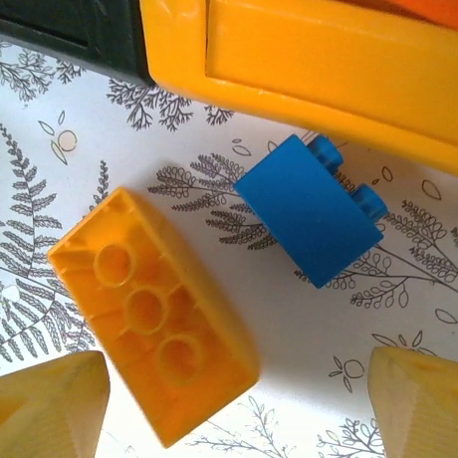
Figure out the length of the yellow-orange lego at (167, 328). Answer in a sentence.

From one end to the other, the yellow-orange lego at (167, 328) is roughly 0.065 metres.

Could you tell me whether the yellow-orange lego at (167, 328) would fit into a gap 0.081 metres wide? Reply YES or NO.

YES

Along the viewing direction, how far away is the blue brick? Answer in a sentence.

From where the picture was taken, the blue brick is about 0.089 metres away.

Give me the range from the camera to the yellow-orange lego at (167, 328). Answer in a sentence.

The yellow-orange lego at (167, 328) appears at a camera distance of 0.106 metres.

